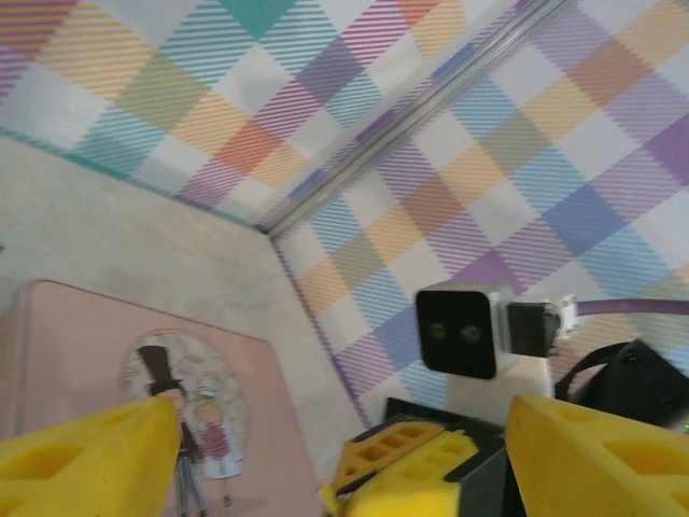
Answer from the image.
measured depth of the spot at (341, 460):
15.4 cm
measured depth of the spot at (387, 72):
70.3 cm
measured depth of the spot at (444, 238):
76.1 cm
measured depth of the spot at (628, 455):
7.1 cm
